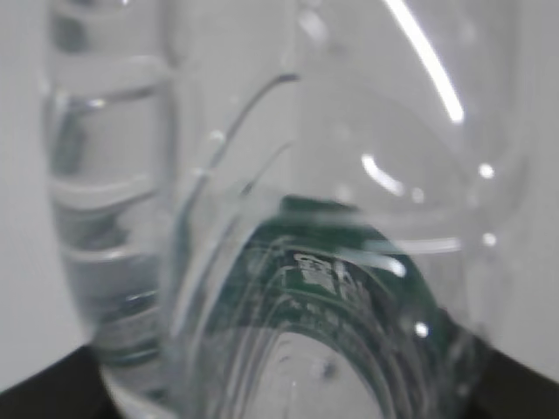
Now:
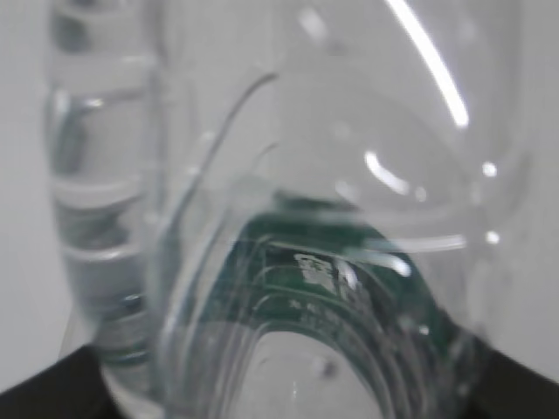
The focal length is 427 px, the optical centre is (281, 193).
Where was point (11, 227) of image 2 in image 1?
[41, 229]
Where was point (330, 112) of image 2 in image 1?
[351, 117]
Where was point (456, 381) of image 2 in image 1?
on the gripper
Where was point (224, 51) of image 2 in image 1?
[247, 58]
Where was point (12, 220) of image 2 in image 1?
[42, 223]
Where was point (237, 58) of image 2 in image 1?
[259, 65]
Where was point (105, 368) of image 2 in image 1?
on the gripper
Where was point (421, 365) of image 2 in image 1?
on the gripper
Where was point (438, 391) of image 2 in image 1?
on the gripper
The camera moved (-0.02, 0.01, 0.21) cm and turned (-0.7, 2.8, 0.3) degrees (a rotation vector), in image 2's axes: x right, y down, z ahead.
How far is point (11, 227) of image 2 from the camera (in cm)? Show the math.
In image 1: (41, 229)
Lens distortion: small
Corrected for the turn = (41, 229) rotated by (0.7, -2.8, -0.3) degrees = (13, 226)
Shift in x = 13 - 11 = 2 px, too small to triangulate
Depth by eye ≈ 36.8 cm
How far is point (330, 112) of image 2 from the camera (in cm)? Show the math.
In image 1: (351, 117)
Lens distortion: small
Corrected for the turn = (351, 117) rotated by (0.7, -2.8, -0.3) degrees = (329, 112)
Shift in x = 329 - 330 = -1 px, too small to triangulate
Depth by eye ≈ 32.9 cm
